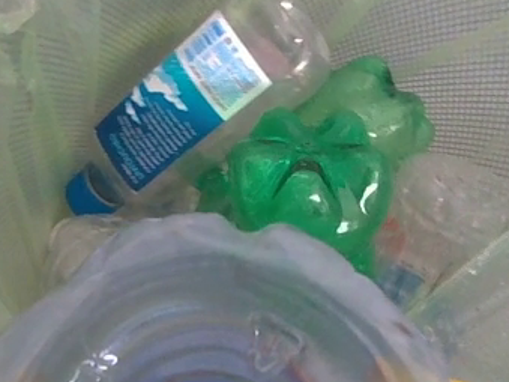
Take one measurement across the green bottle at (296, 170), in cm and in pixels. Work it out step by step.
True size ≈ 6.3 cm
Edges: (233, 147), (388, 204)
Size in the image = √((388 − 233)² + (204 − 147)²) = 165 px
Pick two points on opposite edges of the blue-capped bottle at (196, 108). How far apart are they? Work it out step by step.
True size ≈ 15.2 cm
Edges: (74, 213), (305, 16)
Size in the image = √((305 − 74)² + (213 − 16)²) = 304 px
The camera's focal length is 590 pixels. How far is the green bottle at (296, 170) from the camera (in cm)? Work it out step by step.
Depth = focal length × true size ÷ size in the image = 590 × 6.3 ÷ 165 = 22.5 cm
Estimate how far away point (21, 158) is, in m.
0.228
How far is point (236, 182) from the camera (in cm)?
23.2
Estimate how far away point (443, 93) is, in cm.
28.7
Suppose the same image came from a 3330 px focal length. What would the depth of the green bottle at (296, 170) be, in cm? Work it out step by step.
Depth = focal length × true size ÷ size in the image = 3330 × 6.3 ÷ 165 = 127.1 cm
